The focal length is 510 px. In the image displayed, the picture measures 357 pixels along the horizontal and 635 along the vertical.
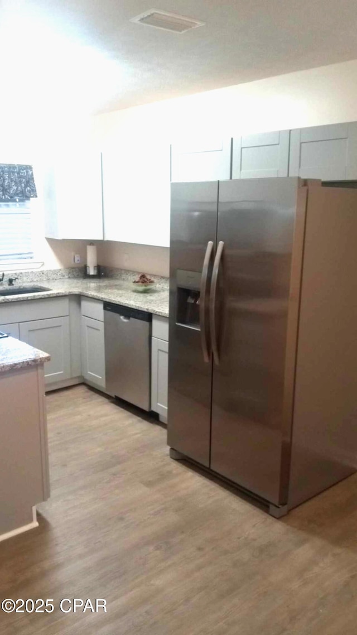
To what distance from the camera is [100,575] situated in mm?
2271

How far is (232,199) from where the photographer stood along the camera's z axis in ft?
8.66

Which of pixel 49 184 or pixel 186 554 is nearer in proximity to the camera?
pixel 186 554

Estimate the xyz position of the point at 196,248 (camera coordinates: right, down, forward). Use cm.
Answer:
(10, -39, 289)

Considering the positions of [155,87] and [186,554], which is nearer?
[186,554]

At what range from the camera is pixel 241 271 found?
2.65 m

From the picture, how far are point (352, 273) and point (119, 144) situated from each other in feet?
8.94

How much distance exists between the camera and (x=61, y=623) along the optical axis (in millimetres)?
2010

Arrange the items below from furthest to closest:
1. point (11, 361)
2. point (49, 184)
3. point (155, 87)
point (49, 184)
point (155, 87)
point (11, 361)

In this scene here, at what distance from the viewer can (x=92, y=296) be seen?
4.17 m

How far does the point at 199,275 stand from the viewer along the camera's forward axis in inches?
114

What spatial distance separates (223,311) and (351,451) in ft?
4.09

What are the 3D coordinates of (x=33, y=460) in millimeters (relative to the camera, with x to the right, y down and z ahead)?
(-723, 709, 2514)

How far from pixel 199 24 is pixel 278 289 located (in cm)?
129

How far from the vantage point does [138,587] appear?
220 centimetres

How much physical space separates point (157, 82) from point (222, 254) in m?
1.54

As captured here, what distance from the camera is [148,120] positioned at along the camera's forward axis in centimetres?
430

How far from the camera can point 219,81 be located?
11.3 ft

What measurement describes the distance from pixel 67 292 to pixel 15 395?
198 cm

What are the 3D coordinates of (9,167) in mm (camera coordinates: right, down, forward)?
(-1476, -1315, 4422)

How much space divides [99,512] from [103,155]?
9.76 ft

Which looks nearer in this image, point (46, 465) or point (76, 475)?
point (46, 465)

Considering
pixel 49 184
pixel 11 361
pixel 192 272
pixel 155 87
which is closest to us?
pixel 11 361
